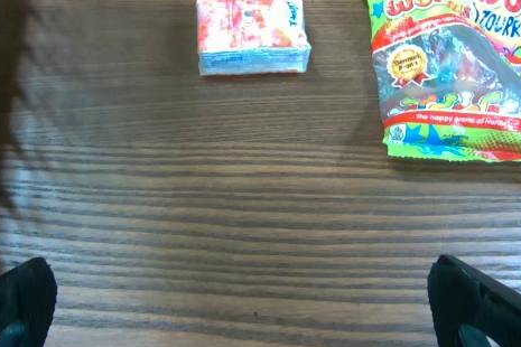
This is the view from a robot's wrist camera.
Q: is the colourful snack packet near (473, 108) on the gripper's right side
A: yep
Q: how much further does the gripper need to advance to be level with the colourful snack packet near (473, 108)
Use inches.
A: ~5.1 inches
